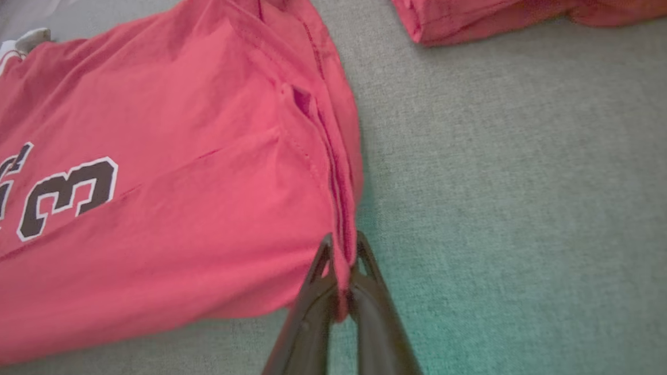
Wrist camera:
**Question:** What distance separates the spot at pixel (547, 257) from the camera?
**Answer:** 0.112 m

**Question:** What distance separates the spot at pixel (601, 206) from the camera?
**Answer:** 0.114 m

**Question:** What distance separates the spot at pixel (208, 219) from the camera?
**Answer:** 0.141 m

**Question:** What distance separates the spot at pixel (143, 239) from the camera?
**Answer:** 0.144 m

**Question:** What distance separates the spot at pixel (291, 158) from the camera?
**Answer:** 0.140 m

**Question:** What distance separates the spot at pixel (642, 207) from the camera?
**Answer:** 0.111 m

